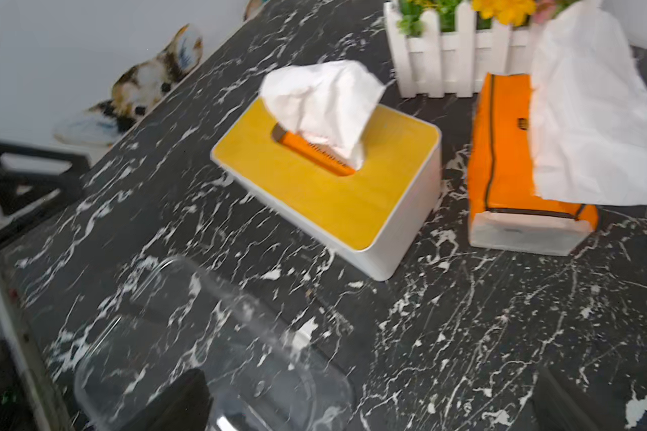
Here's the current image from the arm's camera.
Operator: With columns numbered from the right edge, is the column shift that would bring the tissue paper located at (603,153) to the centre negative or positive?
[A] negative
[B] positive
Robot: [B]
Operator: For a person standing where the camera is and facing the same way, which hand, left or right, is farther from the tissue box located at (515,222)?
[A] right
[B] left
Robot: [B]
